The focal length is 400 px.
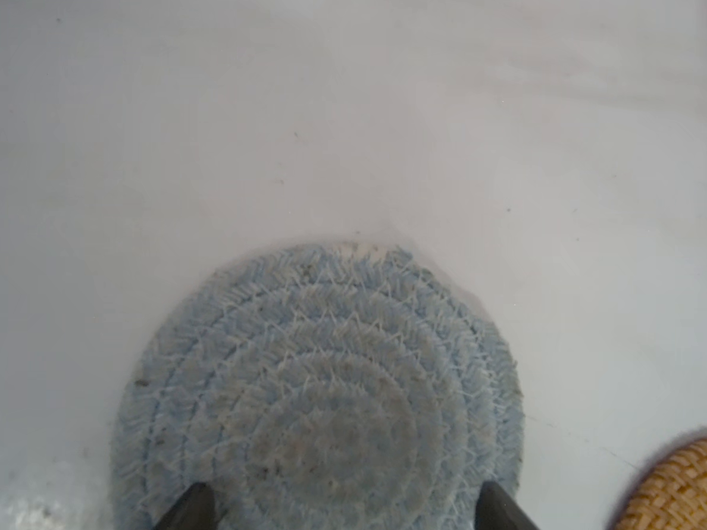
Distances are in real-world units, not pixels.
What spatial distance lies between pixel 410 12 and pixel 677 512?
0.566ft

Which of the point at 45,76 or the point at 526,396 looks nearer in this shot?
the point at 45,76

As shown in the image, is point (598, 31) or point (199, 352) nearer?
point (199, 352)

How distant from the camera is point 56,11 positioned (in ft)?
0.303

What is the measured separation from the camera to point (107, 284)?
0.309 feet

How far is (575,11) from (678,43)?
4.3cm

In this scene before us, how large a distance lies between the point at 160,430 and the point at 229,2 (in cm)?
10.2

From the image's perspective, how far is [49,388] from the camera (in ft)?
0.298

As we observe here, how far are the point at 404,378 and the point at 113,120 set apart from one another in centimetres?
10.1

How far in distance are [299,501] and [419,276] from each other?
70 millimetres

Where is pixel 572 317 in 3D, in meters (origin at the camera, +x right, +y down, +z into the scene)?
(0.069, 0.016, 0.128)

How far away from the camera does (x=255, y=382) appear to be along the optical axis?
0.111 metres

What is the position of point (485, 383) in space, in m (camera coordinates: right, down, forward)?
(0.043, 0.036, 0.130)

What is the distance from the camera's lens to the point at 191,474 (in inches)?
3.95

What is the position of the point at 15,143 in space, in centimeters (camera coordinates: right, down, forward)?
(-7.6, -2.5, 9.0)

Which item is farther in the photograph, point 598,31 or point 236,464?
point 598,31

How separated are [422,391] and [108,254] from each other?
0.093 meters

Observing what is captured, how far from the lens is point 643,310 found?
0.136 metres

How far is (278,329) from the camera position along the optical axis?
0.113 meters

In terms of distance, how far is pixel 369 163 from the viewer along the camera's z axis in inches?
4.34

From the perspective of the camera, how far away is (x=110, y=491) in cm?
9.4
